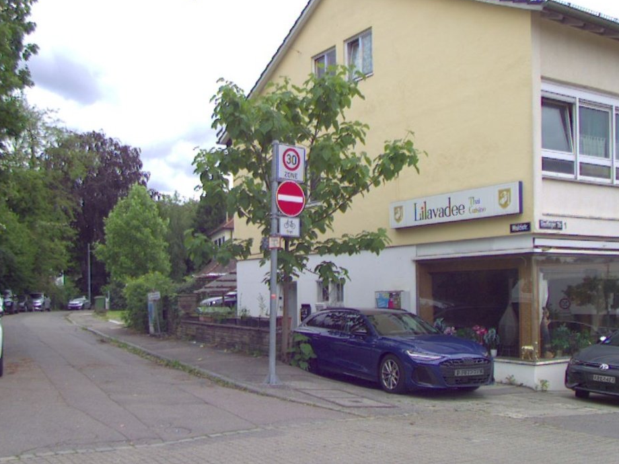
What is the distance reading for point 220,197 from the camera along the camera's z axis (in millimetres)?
14218

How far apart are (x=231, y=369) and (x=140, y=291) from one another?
10664mm

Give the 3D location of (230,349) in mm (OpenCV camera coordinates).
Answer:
(-1900, 2699, 15731)

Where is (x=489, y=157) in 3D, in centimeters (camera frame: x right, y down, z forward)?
(363, -145, 1446)

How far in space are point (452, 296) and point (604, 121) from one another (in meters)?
5.82

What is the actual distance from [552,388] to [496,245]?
9.60 feet

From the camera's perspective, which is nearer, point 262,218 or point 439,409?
point 439,409

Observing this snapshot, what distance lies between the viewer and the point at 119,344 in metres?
18.2

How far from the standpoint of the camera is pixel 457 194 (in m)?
14.8

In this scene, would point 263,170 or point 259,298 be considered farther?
point 259,298

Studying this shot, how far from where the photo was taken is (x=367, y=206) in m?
17.3

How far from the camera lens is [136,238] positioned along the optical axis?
43856mm

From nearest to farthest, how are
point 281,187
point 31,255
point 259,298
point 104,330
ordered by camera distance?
point 281,187 < point 259,298 < point 104,330 < point 31,255

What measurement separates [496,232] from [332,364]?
168 inches

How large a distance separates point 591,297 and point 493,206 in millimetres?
4887

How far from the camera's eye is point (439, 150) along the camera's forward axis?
612 inches

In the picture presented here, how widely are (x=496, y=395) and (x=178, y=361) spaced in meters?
6.22

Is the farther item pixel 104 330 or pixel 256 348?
pixel 104 330

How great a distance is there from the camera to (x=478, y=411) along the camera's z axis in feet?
31.9

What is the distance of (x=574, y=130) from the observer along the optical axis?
48.2 feet

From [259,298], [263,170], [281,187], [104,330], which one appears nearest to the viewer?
[281,187]

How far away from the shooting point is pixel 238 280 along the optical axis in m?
22.2

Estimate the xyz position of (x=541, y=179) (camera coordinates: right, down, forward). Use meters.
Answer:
(4.38, -0.92, 13.62)
